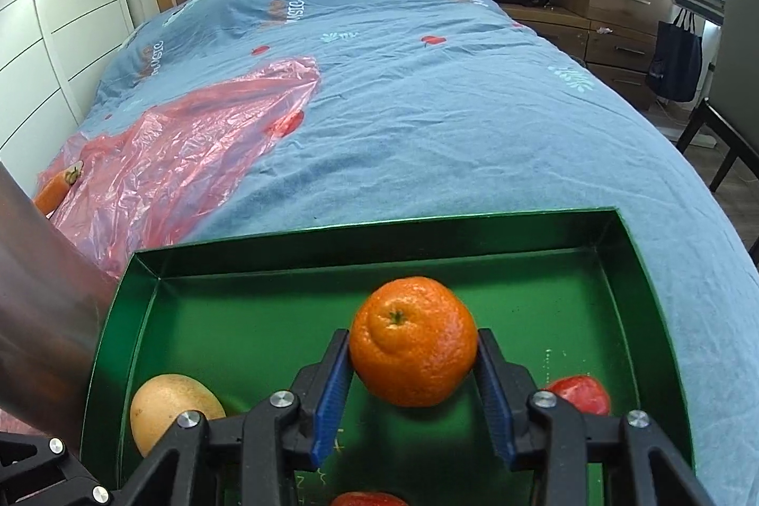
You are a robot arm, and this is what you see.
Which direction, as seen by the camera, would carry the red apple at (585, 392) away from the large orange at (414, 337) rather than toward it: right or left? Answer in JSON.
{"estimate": "right"}
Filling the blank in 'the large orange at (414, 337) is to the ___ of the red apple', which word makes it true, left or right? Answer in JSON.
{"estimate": "left"}
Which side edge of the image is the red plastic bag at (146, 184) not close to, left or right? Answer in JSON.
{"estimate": "right"}
